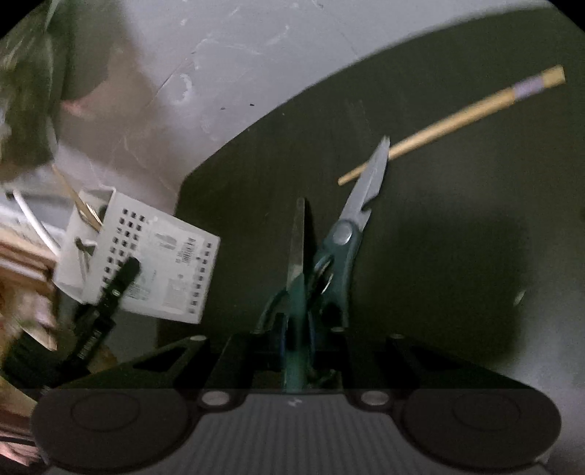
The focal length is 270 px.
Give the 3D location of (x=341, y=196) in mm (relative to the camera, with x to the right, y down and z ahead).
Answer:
(38, -47, 216)

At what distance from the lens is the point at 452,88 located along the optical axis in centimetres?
17.2

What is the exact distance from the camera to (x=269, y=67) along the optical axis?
27.4 centimetres

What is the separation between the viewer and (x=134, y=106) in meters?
0.303

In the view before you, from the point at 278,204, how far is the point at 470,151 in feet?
0.586

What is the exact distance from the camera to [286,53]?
0.256 m

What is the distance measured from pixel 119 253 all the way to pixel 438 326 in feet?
0.890

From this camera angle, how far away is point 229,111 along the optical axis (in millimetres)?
338

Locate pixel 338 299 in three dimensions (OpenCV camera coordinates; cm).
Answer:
(2.9, 3.1, 18.2)

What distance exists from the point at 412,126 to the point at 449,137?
34 mm

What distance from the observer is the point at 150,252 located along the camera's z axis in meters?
0.249

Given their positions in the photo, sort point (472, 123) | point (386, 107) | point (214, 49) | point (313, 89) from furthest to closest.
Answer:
point (313, 89) → point (214, 49) → point (386, 107) → point (472, 123)

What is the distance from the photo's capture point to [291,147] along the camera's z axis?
0.278 meters

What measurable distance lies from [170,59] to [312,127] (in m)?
0.203

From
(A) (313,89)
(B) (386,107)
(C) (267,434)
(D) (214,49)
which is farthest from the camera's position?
(A) (313,89)

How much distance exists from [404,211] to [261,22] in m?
0.253

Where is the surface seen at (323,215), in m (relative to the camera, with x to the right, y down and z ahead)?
(0.023, -0.032, 0.221)

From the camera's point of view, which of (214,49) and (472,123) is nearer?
(472,123)

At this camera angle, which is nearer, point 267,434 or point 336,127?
point 267,434

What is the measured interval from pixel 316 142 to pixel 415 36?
18.5 cm

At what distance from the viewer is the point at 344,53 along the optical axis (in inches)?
9.92

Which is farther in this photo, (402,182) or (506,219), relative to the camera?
(402,182)

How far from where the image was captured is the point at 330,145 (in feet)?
0.793
